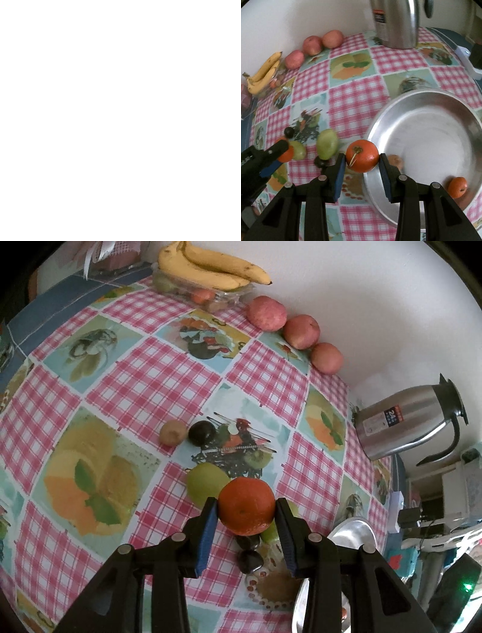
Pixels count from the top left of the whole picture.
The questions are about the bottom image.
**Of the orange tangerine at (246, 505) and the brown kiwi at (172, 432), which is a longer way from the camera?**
the brown kiwi

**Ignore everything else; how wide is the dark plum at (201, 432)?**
2.9 cm

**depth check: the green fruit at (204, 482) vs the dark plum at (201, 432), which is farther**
the dark plum

